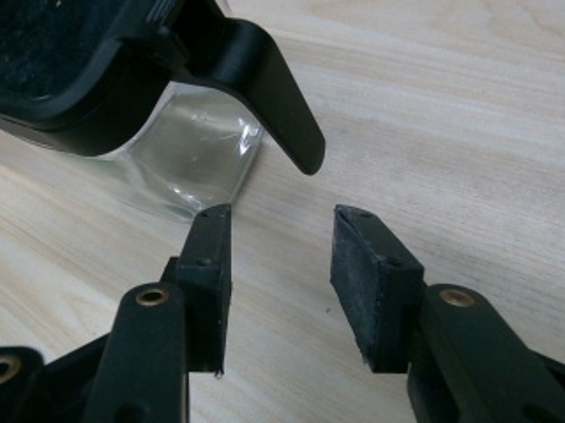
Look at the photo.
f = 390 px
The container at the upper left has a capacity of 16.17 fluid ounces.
**Question:** how far apart the surface at 297,286 and the jar seen at 186,168
**Answer:** 7.7 cm

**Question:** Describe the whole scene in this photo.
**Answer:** A clear container with a black lid and a black handle stands on a pale wood-grain surface at the upper left. Two dark gripper jaws reach in from the bottom of the view, open and apart, with the handle just beyond them.

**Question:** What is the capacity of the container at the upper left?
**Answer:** Its capacity is 16.17 fluid ounces.

**Question:** What's the range from the camera to the surface at 43,163?
**Answer:** 20.5 cm

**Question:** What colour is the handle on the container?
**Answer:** Black

**Question:** Tell me the distance from the camera to the jar seen at 186,168.
**Answer:** 17.7 cm

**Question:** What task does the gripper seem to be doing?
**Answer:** Reaching to grasp the container's handle

